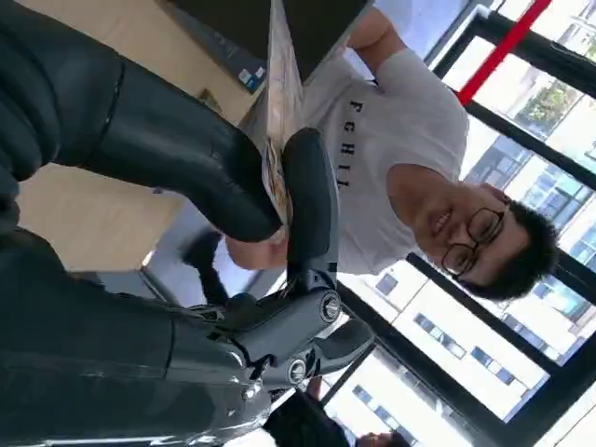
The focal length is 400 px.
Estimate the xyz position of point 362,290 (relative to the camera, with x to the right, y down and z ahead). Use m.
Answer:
(0.596, 0.616, 3.710)

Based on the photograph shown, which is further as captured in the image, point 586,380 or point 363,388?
point 363,388

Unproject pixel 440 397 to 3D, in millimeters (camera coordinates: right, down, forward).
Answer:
(1145, 1403, 3211)

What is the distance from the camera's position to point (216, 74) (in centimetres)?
59.8

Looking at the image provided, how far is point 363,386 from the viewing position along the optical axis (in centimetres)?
360.3

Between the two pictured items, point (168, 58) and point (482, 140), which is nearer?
point (168, 58)

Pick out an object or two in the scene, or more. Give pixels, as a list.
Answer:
- card (277, 103)

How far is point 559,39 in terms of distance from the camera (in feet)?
10.069

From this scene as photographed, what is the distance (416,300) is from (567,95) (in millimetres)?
2001

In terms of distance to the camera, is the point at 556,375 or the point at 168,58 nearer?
the point at 168,58

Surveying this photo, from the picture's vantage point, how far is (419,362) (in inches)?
129.70

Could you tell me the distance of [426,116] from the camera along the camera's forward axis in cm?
75.7

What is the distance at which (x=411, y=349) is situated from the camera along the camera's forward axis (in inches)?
130.82

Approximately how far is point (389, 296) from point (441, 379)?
2.601 feet

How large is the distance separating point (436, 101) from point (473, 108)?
292.9cm

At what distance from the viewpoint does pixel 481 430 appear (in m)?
3.057

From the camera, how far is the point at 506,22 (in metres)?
3.170

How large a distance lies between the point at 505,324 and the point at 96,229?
10.821 ft
